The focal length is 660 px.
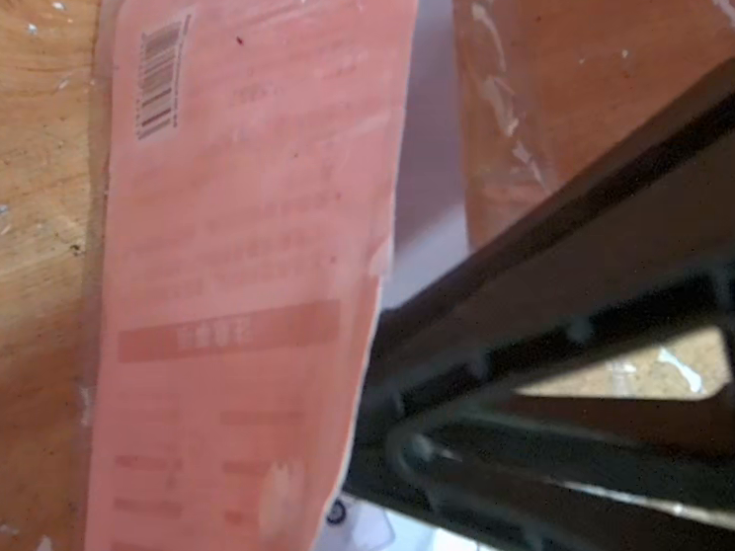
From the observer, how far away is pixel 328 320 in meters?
0.107

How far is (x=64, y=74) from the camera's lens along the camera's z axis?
150mm

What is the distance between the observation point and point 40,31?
0.150 meters

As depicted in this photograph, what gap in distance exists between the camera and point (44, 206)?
0.467 feet

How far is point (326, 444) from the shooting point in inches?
3.96

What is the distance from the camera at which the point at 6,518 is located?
128mm

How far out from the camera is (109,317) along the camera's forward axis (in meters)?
0.141

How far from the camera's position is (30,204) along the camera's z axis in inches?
5.56

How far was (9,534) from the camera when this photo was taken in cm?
12.8
